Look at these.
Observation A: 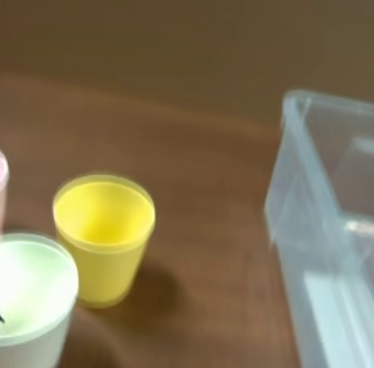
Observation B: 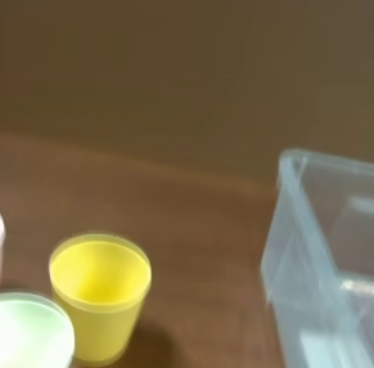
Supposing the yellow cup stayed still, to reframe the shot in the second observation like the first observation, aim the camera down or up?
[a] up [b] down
[b] down
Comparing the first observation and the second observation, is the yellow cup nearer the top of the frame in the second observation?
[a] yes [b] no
[b] no
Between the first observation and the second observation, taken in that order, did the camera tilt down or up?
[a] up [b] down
[a] up
